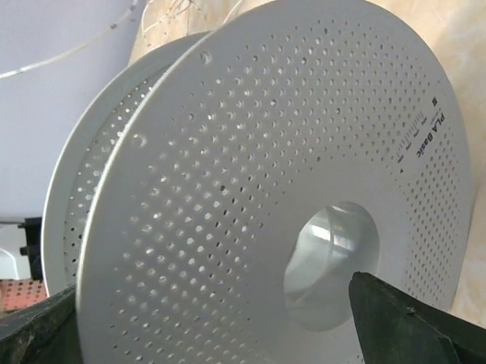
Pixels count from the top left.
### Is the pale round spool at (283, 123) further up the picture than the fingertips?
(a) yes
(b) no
(a)

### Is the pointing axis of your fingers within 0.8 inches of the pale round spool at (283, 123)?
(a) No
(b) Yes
(a)

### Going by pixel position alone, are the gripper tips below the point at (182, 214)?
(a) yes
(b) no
(a)

